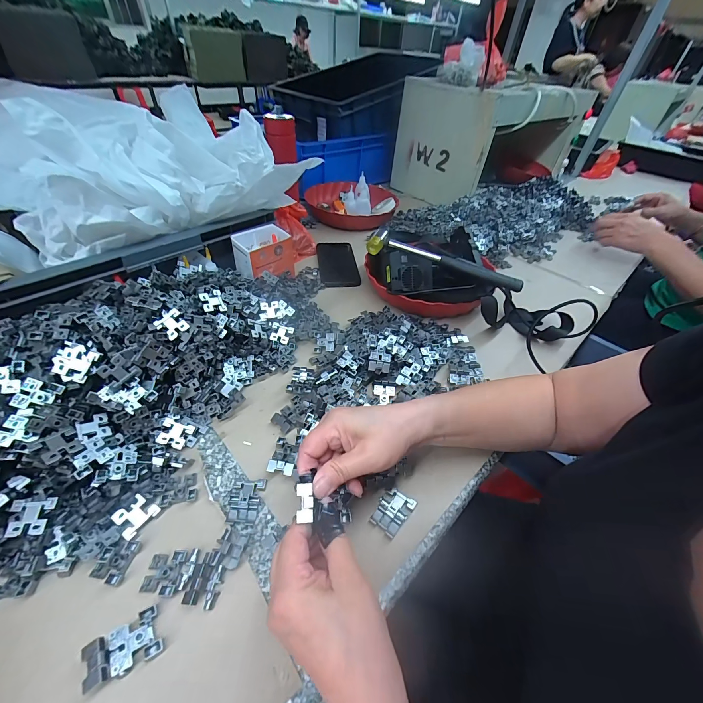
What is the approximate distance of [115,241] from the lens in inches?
16.12

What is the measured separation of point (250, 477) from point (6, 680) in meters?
0.203

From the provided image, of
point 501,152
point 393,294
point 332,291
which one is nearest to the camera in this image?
point 393,294

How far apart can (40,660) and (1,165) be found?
0.605 metres

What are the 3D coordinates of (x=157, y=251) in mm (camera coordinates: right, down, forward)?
(-280, -145, 446)

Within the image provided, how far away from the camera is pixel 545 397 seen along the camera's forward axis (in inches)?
13.14

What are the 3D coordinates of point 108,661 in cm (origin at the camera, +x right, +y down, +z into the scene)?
(-17.3, 22.1, 22.0)

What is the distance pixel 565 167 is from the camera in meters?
1.293

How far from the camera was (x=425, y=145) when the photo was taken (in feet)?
2.983

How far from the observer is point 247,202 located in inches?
20.09

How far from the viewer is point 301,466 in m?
0.259

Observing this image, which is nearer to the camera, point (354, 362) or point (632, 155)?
point (354, 362)

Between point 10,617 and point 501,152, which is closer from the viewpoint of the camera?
point 10,617

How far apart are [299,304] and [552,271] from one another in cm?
60.1

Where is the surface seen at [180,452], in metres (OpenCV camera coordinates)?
(-0.188, 0.111, 0.341)

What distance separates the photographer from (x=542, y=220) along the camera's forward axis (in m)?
0.875

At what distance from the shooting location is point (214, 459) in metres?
0.346

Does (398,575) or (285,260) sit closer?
(398,575)

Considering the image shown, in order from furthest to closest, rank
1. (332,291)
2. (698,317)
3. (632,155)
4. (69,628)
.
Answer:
(632,155)
(698,317)
(332,291)
(69,628)

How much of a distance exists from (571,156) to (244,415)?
1.673 metres

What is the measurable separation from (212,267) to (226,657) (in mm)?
494

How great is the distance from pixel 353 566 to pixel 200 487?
7.63 inches

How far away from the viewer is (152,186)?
0.400 m
